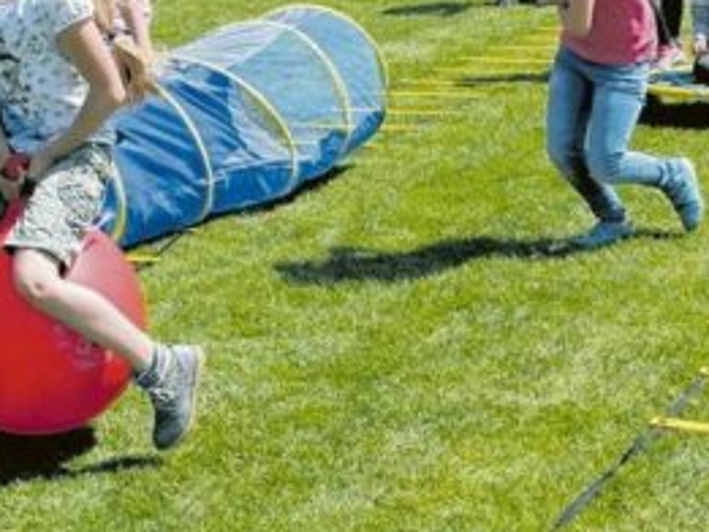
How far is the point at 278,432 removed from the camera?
6.09 m

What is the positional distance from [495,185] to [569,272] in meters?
1.65

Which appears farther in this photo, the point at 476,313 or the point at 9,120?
the point at 476,313

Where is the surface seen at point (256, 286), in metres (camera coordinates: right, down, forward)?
(-0.45, 0.09, 7.82)

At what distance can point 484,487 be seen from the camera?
5.53 metres

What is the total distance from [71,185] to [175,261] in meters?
2.72

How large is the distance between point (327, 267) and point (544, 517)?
2.95 meters

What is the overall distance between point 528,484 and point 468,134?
5.29m

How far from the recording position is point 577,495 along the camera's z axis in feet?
17.7

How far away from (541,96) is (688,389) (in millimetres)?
5647

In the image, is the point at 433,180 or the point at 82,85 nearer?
the point at 82,85

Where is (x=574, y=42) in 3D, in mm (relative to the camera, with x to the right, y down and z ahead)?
(1002, -1021, 7672)

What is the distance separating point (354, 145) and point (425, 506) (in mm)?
4670

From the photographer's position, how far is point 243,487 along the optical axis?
222 inches

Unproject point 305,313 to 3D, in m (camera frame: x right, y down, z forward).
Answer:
(-0.21, 0.21, 7.40)

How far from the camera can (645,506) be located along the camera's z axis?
530 centimetres

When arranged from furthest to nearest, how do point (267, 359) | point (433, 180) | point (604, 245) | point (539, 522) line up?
point (433, 180) → point (604, 245) → point (267, 359) → point (539, 522)

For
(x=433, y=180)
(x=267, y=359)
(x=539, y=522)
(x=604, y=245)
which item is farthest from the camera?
(x=433, y=180)

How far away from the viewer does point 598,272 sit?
7.69 metres

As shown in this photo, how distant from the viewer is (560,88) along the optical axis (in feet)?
25.6

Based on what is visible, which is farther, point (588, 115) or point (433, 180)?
point (433, 180)

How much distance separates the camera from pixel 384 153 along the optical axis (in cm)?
1029

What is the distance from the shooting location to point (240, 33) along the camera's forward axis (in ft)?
31.1
